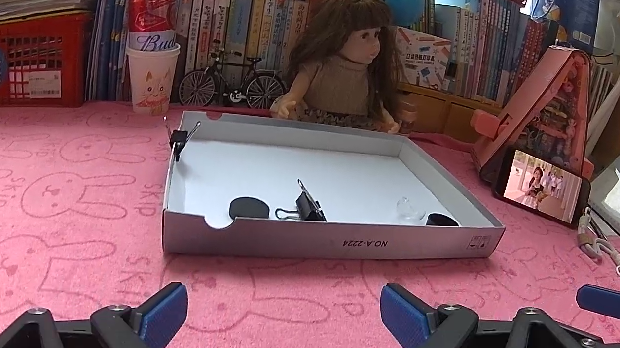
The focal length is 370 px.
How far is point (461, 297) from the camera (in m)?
0.27
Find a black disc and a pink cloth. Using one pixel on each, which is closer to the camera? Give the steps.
Black disc: pixel (248, 207), depth ~ 30.8 cm
Pink cloth: pixel (42, 234), depth ~ 23.5 cm
Compare the depths: 23.5 < 30.8
Answer: pink cloth
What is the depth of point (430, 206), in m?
0.39
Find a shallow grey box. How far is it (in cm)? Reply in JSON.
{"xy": [338, 241], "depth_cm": 26.9}
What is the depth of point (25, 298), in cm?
18.1
